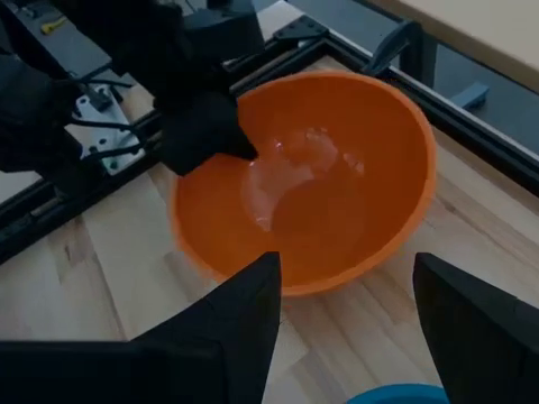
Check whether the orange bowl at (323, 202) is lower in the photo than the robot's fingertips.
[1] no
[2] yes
1

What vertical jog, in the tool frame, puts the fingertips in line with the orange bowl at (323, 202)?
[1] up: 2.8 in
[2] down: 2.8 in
2

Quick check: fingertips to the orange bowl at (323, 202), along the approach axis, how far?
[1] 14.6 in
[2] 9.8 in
2

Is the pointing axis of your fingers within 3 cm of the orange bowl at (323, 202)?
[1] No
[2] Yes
1

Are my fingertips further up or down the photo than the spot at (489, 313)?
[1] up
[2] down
1

